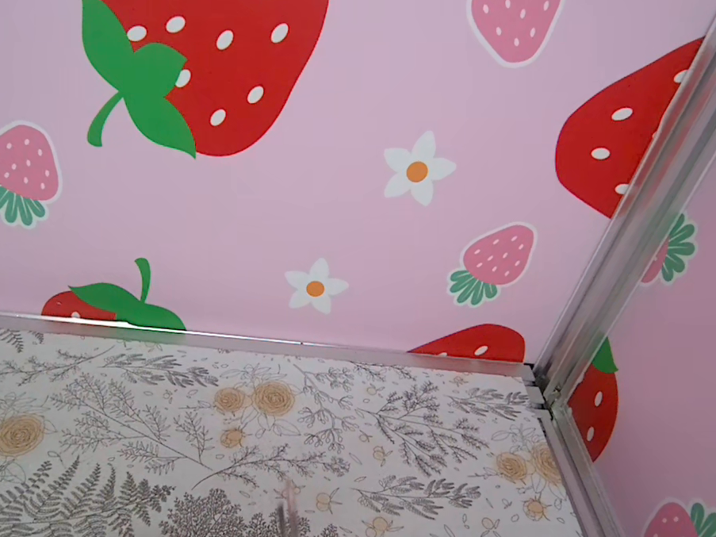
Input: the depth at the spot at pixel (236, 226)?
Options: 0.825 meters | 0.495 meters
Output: 0.495 meters
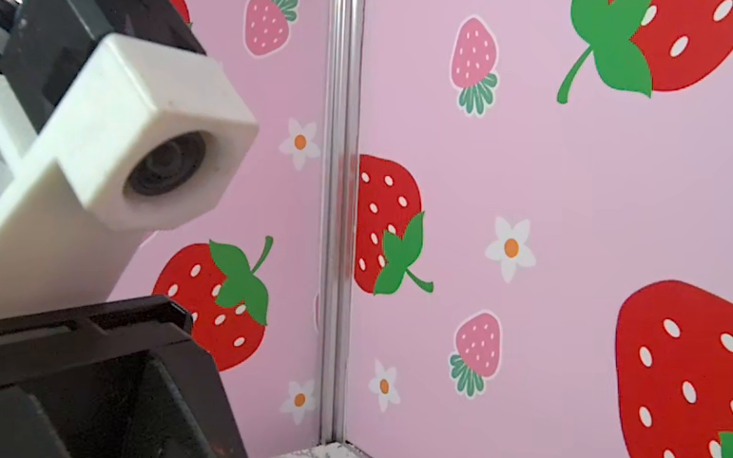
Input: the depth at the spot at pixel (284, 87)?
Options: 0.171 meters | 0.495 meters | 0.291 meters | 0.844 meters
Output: 0.844 meters
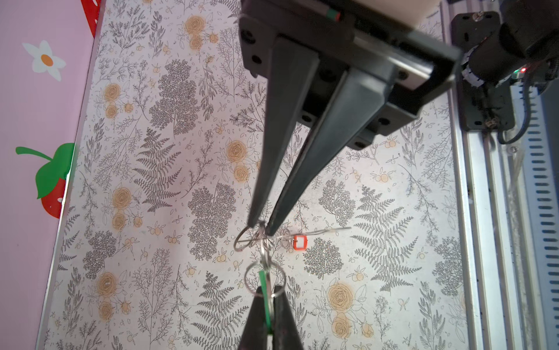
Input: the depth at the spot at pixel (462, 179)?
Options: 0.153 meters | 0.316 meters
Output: 0.316 meters
